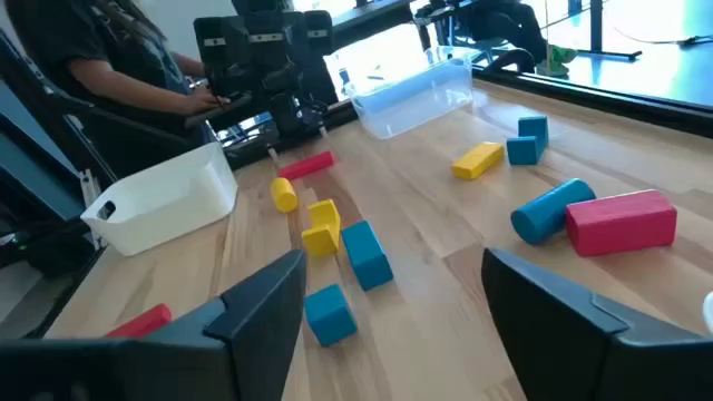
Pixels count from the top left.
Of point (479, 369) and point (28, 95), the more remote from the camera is point (28, 95).
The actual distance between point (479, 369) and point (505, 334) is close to 0.16 meters.
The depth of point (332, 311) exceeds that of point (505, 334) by 0.18 meters.
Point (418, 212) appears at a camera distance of 0.39 meters.
